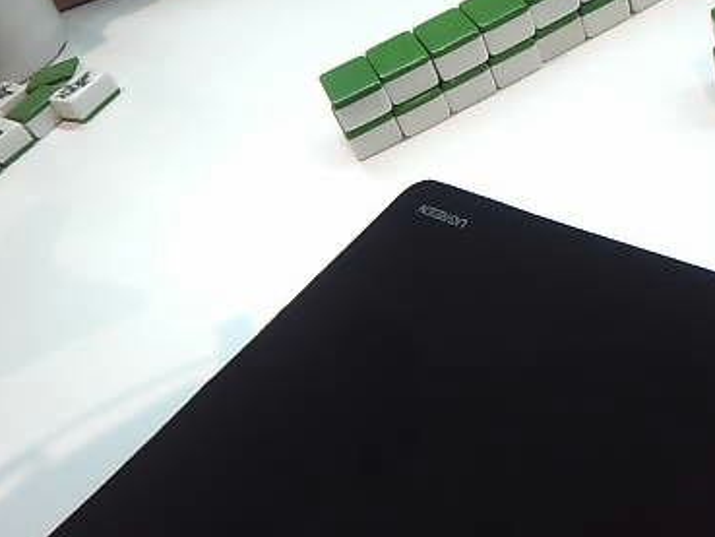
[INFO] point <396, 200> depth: 19.8 in.
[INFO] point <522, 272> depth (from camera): 16.6 in.
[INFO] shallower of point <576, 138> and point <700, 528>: Point <700, 528>.
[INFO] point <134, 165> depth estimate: 26.2 in.
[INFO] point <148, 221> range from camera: 23.7 in.
